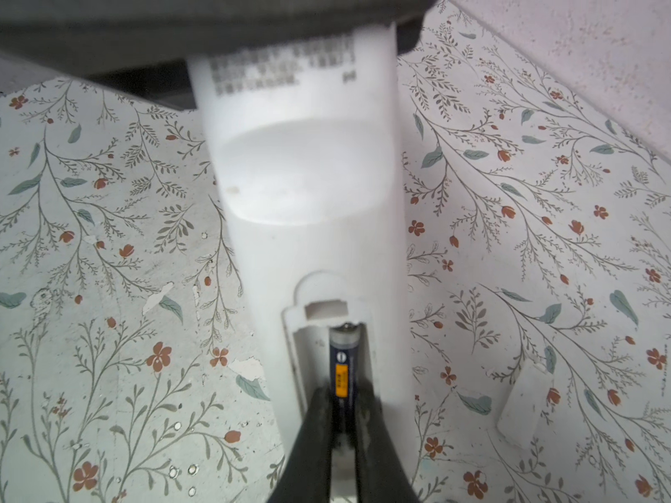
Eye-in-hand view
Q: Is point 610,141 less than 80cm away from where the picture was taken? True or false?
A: true
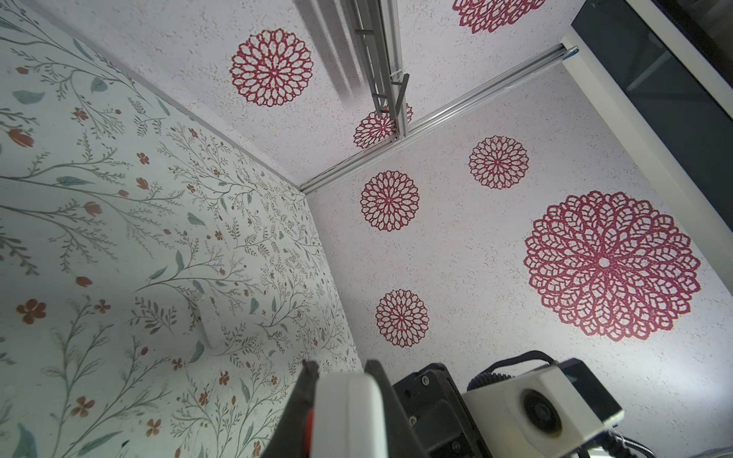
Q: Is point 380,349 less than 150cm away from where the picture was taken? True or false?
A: true
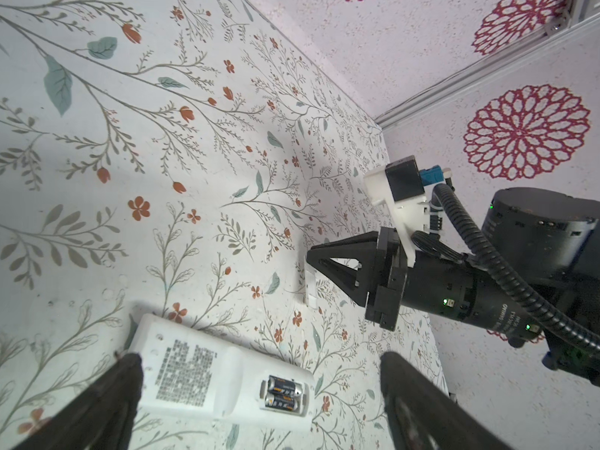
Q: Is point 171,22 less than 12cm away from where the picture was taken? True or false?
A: false
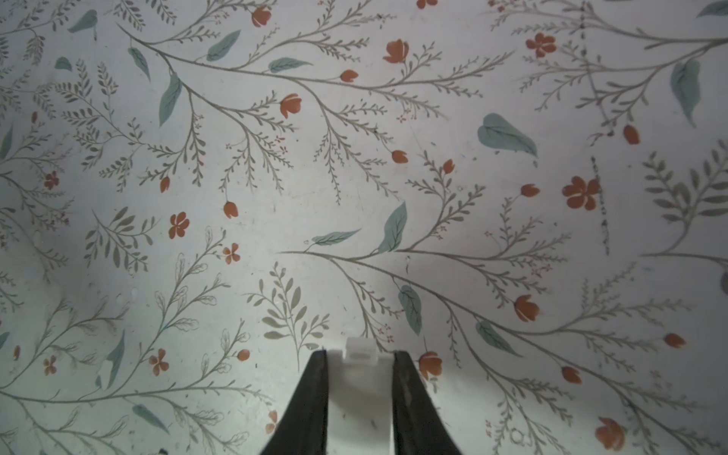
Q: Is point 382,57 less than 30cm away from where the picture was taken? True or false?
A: true
